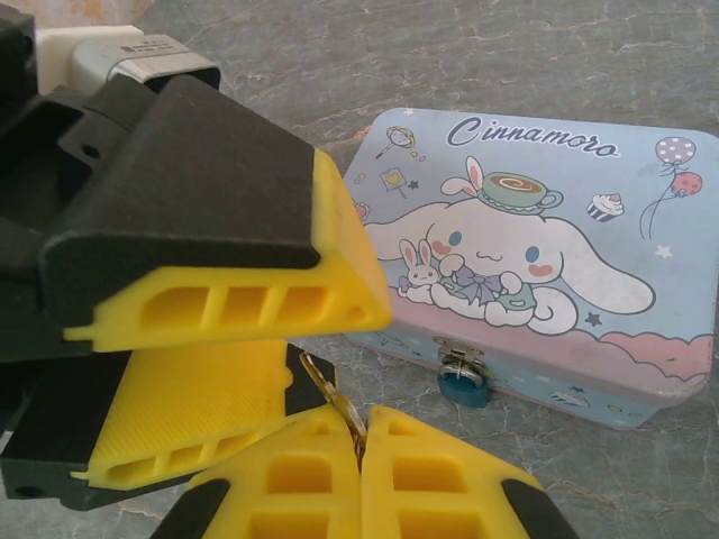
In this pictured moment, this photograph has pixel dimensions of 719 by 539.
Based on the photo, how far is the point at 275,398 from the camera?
0.12 metres

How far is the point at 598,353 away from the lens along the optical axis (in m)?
0.16

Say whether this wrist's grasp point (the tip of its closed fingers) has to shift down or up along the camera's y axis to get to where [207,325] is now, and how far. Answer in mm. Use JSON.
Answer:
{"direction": "up", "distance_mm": 25}

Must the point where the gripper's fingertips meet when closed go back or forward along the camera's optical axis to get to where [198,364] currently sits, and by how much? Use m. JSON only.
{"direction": "forward", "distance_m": 0.025}

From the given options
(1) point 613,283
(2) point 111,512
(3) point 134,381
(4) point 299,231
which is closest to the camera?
(4) point 299,231

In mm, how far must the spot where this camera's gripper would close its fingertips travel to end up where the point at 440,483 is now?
23

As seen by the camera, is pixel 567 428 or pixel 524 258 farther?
pixel 567 428

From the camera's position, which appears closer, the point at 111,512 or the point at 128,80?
the point at 128,80

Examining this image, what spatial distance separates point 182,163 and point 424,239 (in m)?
0.15

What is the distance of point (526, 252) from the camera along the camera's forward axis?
19.3 centimetres

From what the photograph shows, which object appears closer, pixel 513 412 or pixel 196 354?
pixel 196 354

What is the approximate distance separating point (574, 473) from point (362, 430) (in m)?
0.18

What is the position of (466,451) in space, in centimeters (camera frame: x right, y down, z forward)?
(1.7, 3.1, 7.3)

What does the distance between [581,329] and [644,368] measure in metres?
0.02

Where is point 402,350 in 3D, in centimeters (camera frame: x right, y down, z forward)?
(2.1, 4.7, 24.1)

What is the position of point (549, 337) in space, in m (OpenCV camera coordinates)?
(0.073, 0.028, 0.172)

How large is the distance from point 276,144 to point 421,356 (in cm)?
16.7

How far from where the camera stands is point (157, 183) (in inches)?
2.73

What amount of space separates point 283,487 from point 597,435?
0.20 metres

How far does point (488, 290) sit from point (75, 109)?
0.16m

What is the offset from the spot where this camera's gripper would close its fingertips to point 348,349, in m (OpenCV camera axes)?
(-0.010, 0.017, 0.181)

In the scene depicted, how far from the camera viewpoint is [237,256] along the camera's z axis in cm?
6.9

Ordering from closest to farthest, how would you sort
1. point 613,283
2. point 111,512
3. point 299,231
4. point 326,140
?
point 299,231 < point 613,283 < point 111,512 < point 326,140

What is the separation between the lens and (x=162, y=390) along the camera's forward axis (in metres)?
0.11

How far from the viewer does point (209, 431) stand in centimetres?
10.6

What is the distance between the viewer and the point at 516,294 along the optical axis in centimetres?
18.4

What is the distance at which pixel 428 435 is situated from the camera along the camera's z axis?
7.8cm
